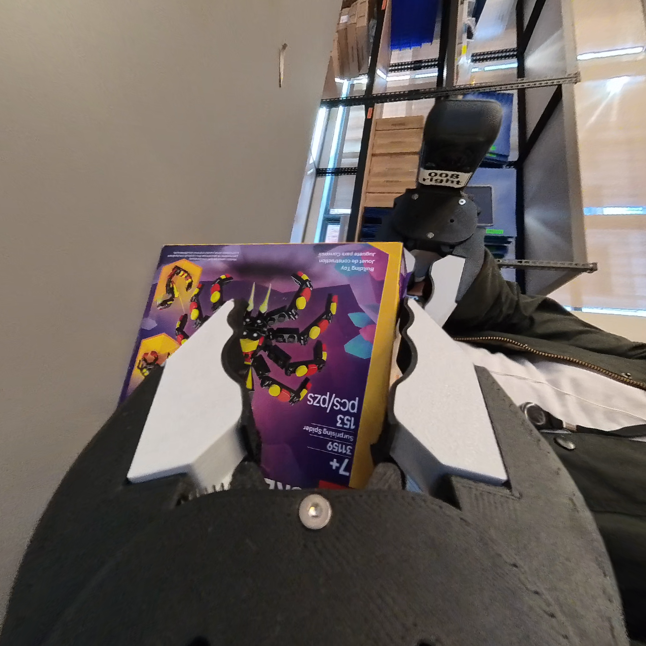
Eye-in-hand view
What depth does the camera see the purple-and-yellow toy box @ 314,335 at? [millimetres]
133 mm
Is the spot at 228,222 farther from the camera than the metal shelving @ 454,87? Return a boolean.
false
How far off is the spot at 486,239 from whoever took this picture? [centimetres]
145.6 cm
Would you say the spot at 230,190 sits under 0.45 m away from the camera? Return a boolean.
true
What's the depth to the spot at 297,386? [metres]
0.127 m
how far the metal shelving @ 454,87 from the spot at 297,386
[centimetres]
224.7 cm
